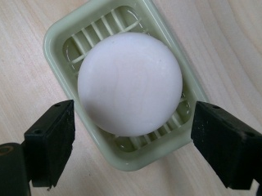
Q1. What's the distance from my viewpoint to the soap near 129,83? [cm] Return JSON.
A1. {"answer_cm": 10.4}

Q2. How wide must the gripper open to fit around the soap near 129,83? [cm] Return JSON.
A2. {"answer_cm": 6.2}

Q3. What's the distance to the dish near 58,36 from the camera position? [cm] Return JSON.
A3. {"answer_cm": 12.7}

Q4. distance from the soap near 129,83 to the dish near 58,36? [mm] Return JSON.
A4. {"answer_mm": 65}

